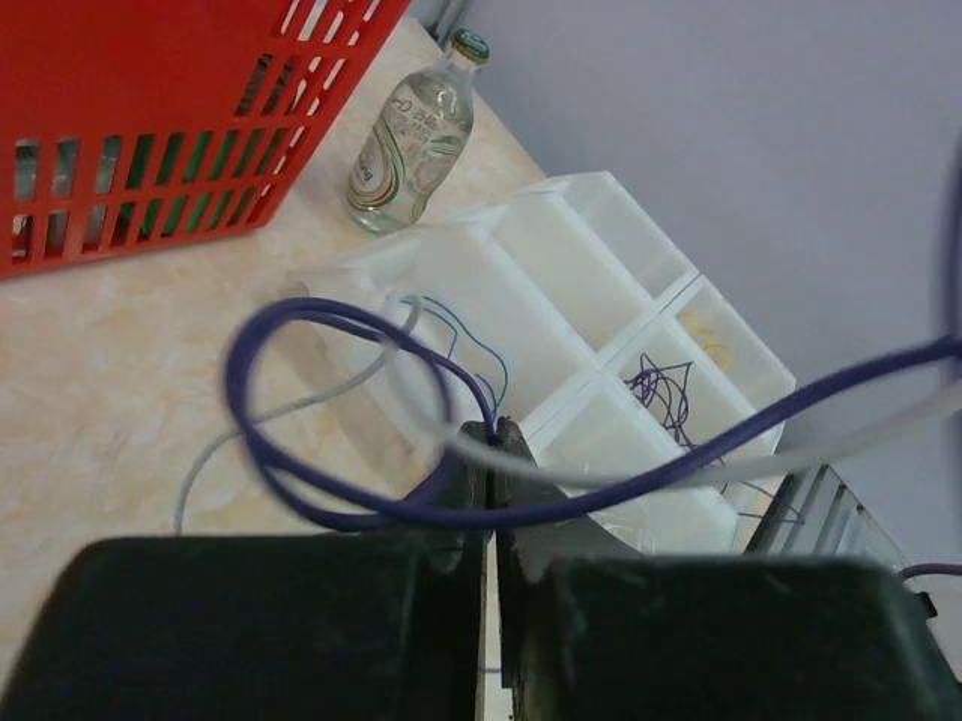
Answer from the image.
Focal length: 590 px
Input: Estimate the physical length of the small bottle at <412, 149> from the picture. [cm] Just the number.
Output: 16.8
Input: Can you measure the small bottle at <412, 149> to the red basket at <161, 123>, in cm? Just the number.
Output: 18.0
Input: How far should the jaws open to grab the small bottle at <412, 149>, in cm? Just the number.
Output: 6.2
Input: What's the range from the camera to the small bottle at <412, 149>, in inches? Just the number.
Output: 16.5
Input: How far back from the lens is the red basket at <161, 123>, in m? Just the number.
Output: 0.275
